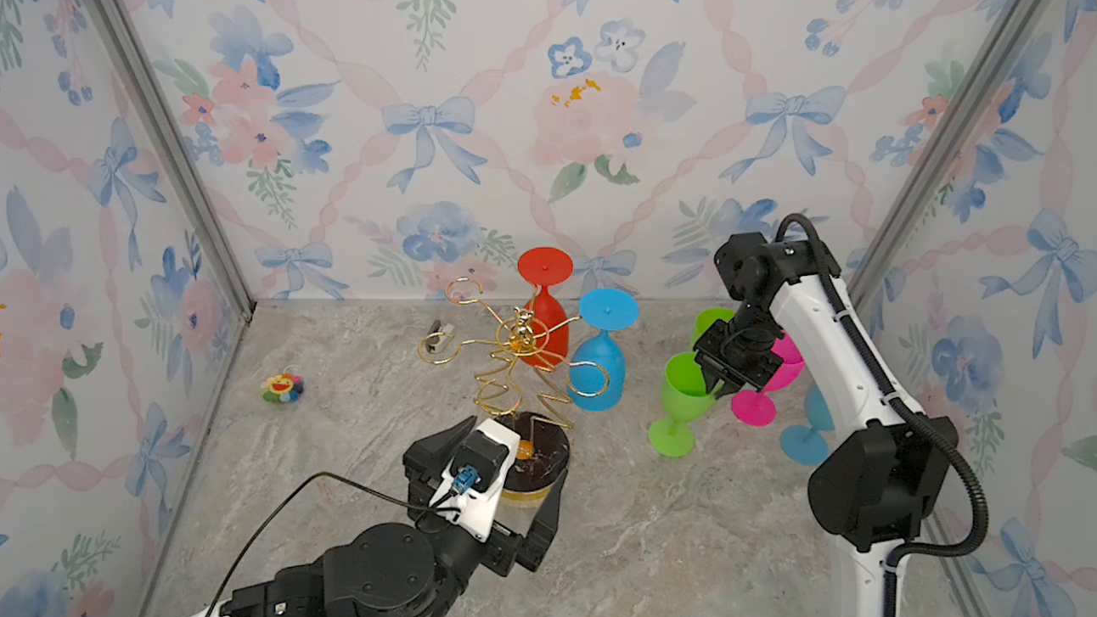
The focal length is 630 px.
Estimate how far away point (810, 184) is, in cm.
106.4
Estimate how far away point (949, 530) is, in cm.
100.0
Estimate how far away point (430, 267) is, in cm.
120.3
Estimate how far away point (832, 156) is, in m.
1.030
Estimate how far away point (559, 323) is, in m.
0.800
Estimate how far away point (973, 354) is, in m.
0.952
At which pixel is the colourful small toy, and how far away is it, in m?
(282, 389), 1.089 m
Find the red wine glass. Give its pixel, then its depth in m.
(542, 267), 0.860 m
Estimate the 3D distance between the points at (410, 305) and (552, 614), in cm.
63.6
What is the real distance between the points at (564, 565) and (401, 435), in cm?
34.1
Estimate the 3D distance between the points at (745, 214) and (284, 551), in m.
0.938
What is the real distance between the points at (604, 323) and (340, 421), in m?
0.504
